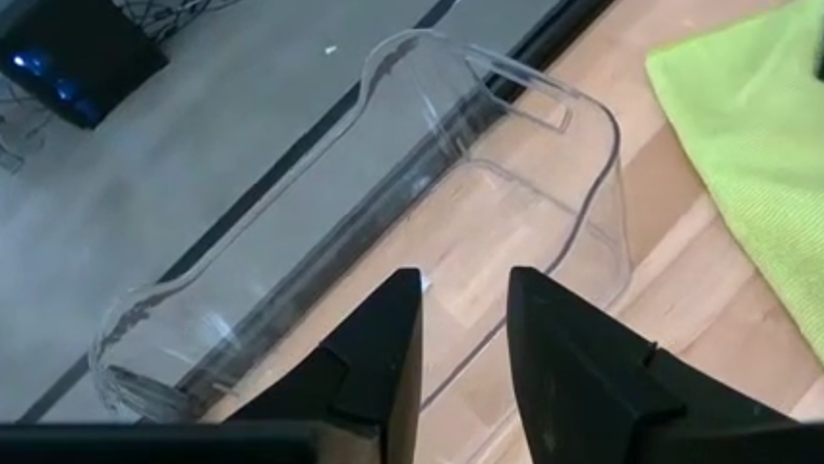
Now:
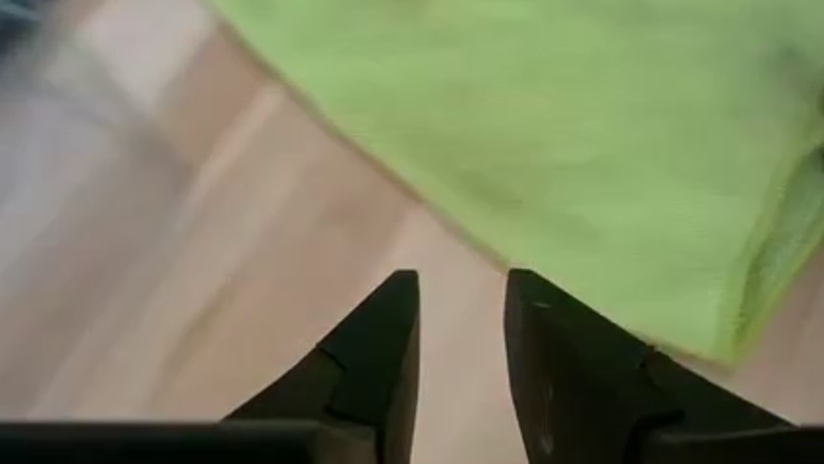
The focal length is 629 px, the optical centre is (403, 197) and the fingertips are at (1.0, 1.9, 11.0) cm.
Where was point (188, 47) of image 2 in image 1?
[641, 136]
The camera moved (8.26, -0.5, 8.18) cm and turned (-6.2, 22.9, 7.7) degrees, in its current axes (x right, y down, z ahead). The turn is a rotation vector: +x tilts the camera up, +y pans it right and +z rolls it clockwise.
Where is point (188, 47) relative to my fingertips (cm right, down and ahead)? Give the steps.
Same point in image 1: (641, 136)
Lens distortion: small
Corrected for the turn = (641, 136) rotated by (6.2, -22.9, -7.7) degrees = (367, 58)
Shift in x = 367 - 188 = 179 px
Pixels from centre = 367 - 403 = -36 px
Depth = (focal length * move right - pixels from centre * move ahead) / shift = (629 * 8.26 - (-36) * 8.18) / 179 = (5195.54 - (-294.48)) / 179 = 5490.02 / 179 = 30.7 cm
Right of the camera = (x - centre x) * depth / focal length = (188 - 403) * 30.7 / 629 = -10.5 cm
Down from the camera = (y - centre y) * depth / focal length = (47 - 197) * 30.7 / 629 = -7.3 cm
Offset = (right, down, depth) - fingertips = (-10.5, -7.3, 30.7) - (1.0, 1.9, 11.0) = (-11.5, -9.2, 19.7) cm
If I closed now, would that point be between the fingertips? no
